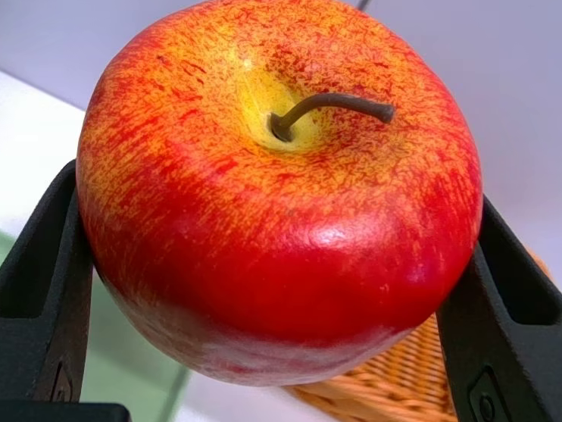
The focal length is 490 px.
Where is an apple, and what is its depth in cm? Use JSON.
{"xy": [279, 187], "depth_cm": 7.2}
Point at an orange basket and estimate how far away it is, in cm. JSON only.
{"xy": [391, 399], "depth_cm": 25.1}
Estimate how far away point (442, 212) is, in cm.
7.5
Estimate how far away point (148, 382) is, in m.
0.30
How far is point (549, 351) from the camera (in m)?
0.07
